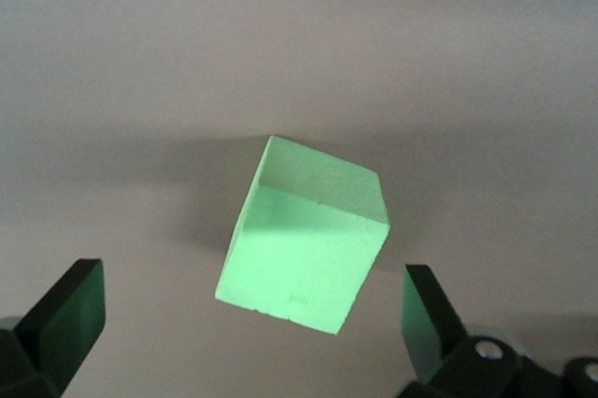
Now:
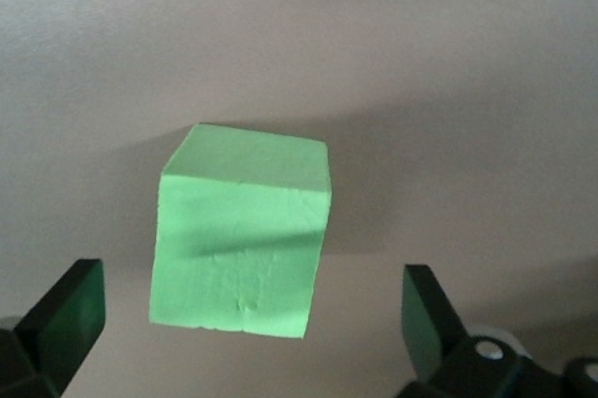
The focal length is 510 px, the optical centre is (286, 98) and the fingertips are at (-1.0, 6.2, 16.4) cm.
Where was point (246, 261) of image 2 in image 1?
[308, 265]
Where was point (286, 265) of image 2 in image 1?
[340, 274]
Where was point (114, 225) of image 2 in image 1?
[190, 209]
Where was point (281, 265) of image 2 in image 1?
[336, 273]
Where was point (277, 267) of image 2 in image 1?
[332, 275]
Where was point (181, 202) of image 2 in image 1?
[266, 208]
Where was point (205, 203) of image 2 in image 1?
[286, 213]
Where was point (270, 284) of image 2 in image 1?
[323, 287]
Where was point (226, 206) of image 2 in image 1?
[303, 219]
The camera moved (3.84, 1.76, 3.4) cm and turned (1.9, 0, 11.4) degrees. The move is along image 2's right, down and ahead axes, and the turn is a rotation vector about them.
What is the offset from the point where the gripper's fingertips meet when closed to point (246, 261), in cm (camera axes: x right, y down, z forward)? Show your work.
Match in image 1: (308, 265)
Lens distortion: small
With the camera's turn undone = (308, 265) rotated by (-1.9, 0, -11.4) degrees = (343, 276)
Shift in x = 343 − 246 = 97 px
Pixels from centre = 343 − 286 = 57 px
Depth = (focal length × move right − pixels from centre × move ahead) ÷ shift = (510 × 3.84 − 57 × 3.4) ÷ 97 = (1958.4 − 193.8) ÷ 97 = 1764.6 ÷ 97 = 18.2 cm
Right of the camera = (x − centre x) × depth ÷ focal length = (246 − 286) × 18.2 ÷ 510 = -1.4 cm
Down from the camera = (y − centre y) × depth ÷ focal length = (261 − 98) × 18.2 ÷ 510 = 5.8 cm
Offset = (right, down, depth) − fingertips = (-1.4, 5.8, 18.2) − (-1.0, 6.2, 16.4) = (-0.4, -0.4, 1.8) cm
Between the fingers? no
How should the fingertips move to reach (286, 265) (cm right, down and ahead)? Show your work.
Match in image 1: (340, 274)
Lens distortion: small
With the camera's turn undone = (340, 274) rotated by (-1.9, 0, -11.4) degrees = (376, 279)
Shift in x = 376 − 286 = 90 px
Pixels from centre = 376 − 286 = 90 px
Depth = (focal length × move right − pixels from centre × move ahead) ÷ shift = (510 × 3.84 − 90 × 3.4) ÷ 90 = (1958.4 − 306) ÷ 90 = 1652.4 ÷ 90 = 18.4 cm
Right of the camera = (x − centre x) × depth ÷ focal length = (286 − 286) × 18.4 ÷ 510 = 0.0 cm
Down from the camera = (y − centre y) × depth ÷ focal length = (265 − 98) × 18.4 ÷ 510 = 6.0 cm
Offset = (right, down, depth) − fingertips = (0.0, 6.0, 18.4) − (-1.0, 6.2, 16.4) = (1.0, -0.2, 2.0) cm
Between the fingers? no
